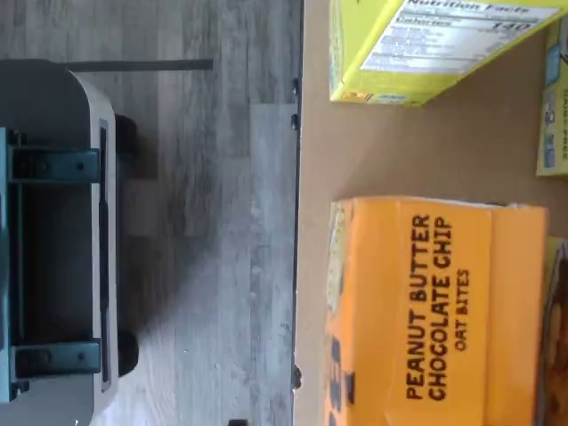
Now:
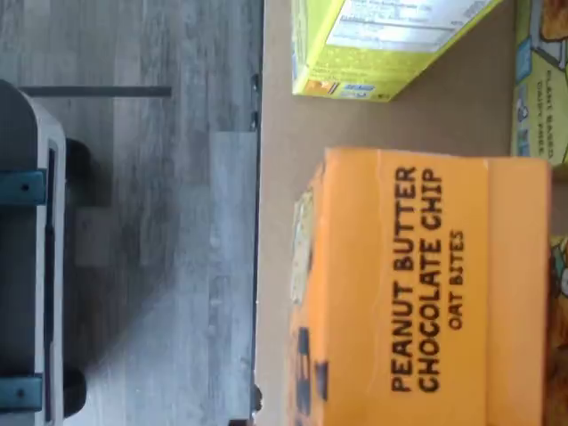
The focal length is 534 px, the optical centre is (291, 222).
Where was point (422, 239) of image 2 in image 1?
[434, 275]
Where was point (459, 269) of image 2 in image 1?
[465, 301]
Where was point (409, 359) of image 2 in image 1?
[421, 373]
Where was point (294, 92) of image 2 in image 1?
[331, 98]
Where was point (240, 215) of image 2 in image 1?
[280, 186]
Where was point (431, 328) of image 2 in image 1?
[440, 349]
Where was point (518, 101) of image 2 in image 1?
[546, 104]
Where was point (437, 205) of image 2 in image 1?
[447, 247]
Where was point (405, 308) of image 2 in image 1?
[419, 332]
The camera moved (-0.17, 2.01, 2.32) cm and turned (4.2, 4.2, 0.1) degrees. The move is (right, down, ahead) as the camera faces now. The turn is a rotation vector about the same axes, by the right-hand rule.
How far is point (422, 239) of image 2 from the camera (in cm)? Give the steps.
Same point in image 1: (434, 275)
Lens distortion: small
Corrected for the turn = (434, 275) rotated by (-4.2, -4.2, -0.1) degrees = (394, 313)
Disparity in y = 313 − 239 = 74 px
Pixels from centre = 313 − 222 = 91 px
Depth = (focal length × move down − pixels from centre × move ahead) ÷ disparity = (534 × 2.01 − 91 × 2.32) ÷ 74 = (1073.34 − 211.12) ÷ 74 = 862.22 ÷ 74 = 11.7 cm
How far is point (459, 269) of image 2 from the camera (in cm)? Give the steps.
Same point in image 1: (465, 301)
Lens distortion: small
Corrected for the turn = (465, 301) rotated by (-4.2, -4.2, -0.1) degrees = (425, 339)
Disparity in y = 339 − 269 = 70 px
Pixels from centre = 339 − 222 = 117 px
Depth = (focal length × move down − pixels from centre × move ahead) ÷ disparity = (534 × 2.01 − 117 × 2.32) ÷ 70 = (1073.34 − 271.44) ÷ 70 = 801.9 ÷ 70 = 11.5 cm
